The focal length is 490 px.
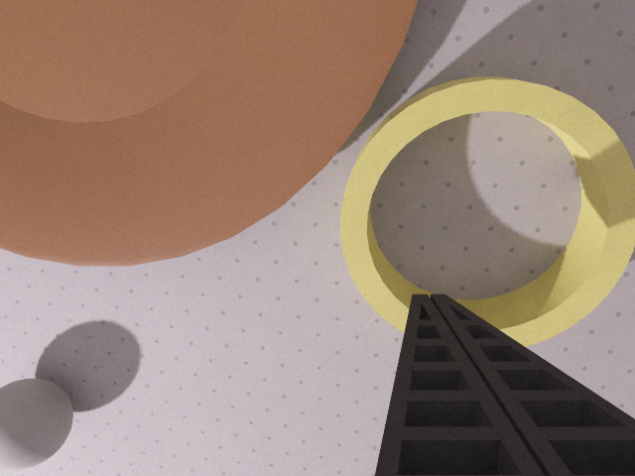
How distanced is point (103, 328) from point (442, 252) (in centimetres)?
15.7

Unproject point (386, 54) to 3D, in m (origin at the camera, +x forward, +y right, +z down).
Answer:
(0.154, 0.022, -0.058)

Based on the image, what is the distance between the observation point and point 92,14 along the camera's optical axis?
17.6 cm

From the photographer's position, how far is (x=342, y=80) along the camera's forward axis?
0.525 feet

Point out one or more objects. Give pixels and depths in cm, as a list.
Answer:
- ball [32,421]: 21.4 cm

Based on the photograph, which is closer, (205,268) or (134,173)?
(134,173)

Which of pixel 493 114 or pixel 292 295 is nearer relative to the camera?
pixel 493 114

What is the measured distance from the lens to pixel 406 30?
15.0 centimetres

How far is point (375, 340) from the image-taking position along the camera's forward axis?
209 mm

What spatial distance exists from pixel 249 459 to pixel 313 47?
19.3cm

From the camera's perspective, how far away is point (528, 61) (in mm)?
164

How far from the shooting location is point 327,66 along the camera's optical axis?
161mm

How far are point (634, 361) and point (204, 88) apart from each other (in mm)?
197

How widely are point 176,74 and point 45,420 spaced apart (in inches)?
6.35

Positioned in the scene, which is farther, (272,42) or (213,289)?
(213,289)

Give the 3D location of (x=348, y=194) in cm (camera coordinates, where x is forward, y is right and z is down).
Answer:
(16.4, 1.0, -1.4)

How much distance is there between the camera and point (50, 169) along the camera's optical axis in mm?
193

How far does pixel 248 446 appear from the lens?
0.240 m
